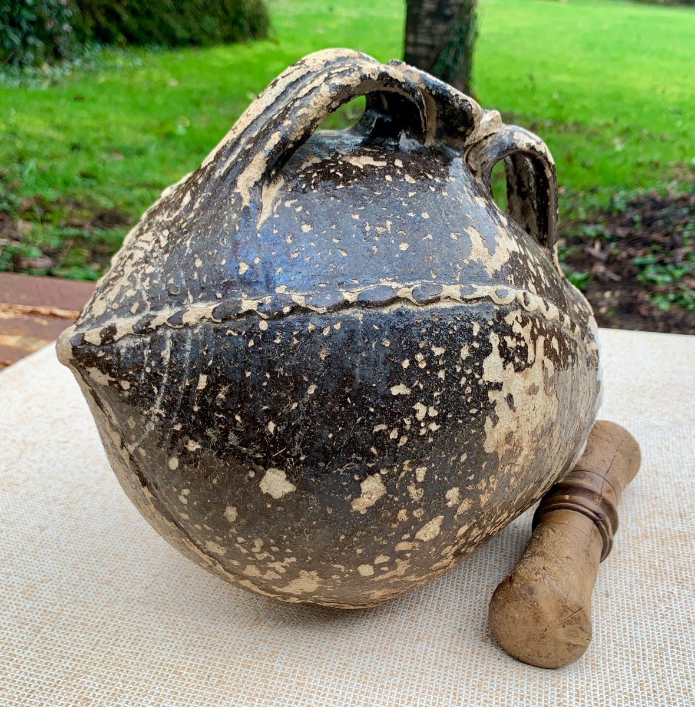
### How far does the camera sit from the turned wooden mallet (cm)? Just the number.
63.0

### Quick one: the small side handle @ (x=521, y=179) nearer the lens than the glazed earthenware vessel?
nope

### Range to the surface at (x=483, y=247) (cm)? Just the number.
57.9

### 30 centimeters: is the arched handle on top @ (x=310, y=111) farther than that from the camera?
yep

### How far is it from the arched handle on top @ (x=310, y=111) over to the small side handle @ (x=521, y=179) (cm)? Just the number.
16.7

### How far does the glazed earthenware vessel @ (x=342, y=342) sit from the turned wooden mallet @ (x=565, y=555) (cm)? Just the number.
18.7

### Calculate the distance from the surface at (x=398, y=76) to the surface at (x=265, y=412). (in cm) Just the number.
18.1

